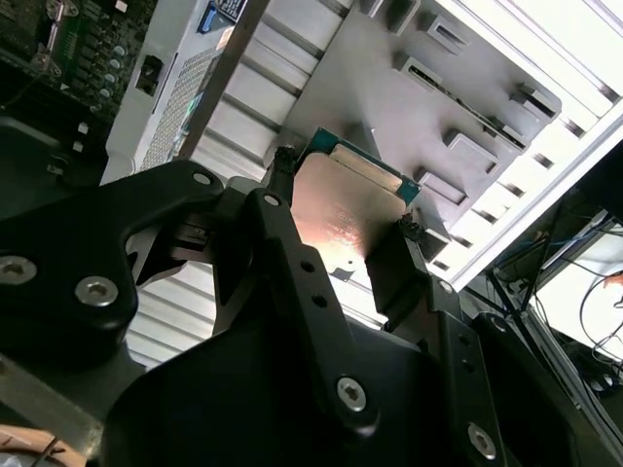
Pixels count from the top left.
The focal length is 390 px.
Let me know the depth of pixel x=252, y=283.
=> Close to 0.09 m.
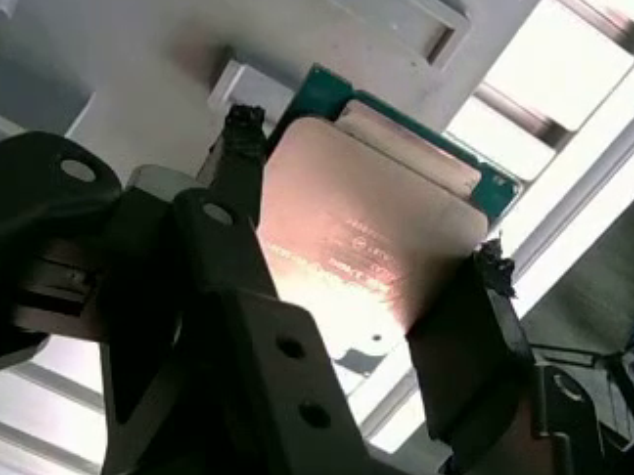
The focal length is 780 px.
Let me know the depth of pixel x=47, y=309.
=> Close to 0.11 m.
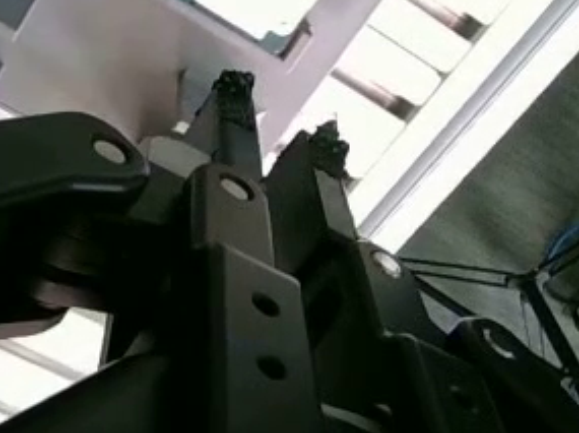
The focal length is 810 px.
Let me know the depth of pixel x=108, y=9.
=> Close to 0.29 m.
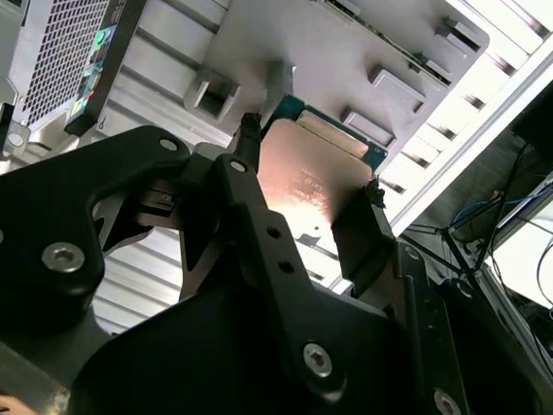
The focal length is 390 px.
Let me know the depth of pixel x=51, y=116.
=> Close to 0.30 m.
